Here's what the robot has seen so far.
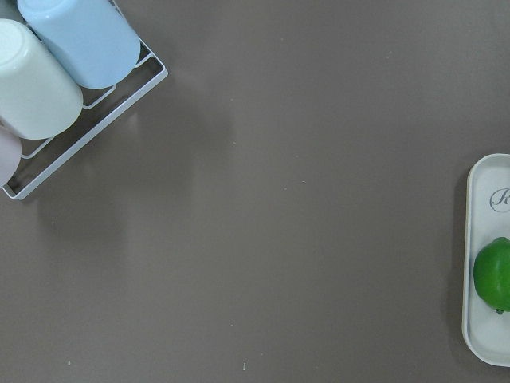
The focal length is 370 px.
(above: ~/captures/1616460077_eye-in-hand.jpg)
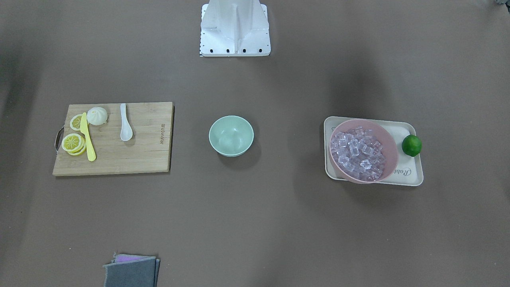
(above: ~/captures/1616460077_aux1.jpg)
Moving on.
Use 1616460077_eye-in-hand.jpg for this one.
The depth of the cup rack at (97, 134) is 42.6cm.
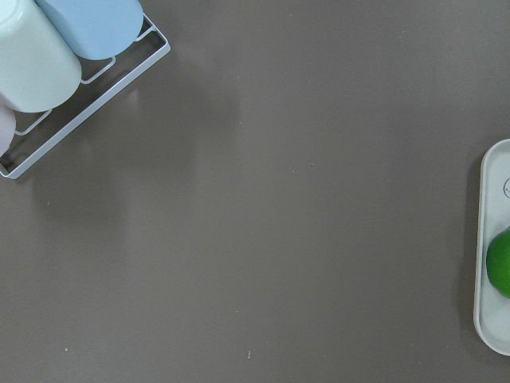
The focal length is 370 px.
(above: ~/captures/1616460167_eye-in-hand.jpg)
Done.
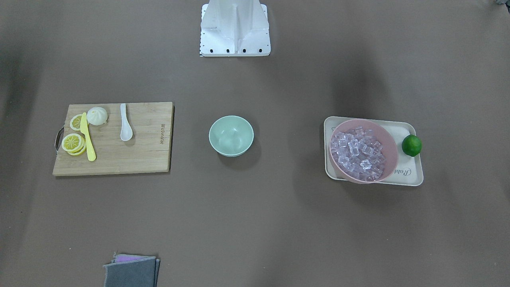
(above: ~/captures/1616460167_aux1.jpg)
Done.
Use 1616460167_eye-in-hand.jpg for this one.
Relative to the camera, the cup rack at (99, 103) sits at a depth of 39.9cm.
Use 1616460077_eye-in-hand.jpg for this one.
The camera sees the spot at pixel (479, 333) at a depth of 38.6cm.
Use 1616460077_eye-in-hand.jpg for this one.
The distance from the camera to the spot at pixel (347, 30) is 43.7cm.
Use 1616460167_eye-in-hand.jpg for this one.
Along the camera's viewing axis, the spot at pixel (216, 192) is 39.4cm out.
